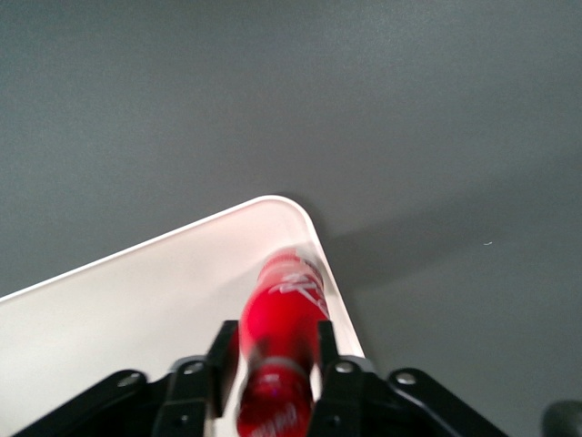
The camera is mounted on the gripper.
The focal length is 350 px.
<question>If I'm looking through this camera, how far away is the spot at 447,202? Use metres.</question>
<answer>Roughly 0.297 m</answer>
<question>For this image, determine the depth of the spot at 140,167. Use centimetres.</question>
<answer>Roughly 28.0 cm</answer>
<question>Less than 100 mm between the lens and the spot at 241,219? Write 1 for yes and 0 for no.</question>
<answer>0</answer>
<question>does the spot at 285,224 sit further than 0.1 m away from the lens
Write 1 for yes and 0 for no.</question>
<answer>1</answer>
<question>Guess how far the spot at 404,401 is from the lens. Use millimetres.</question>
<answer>Roughly 92 mm</answer>
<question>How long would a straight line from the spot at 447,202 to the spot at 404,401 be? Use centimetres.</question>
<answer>Roughly 23.7 cm</answer>
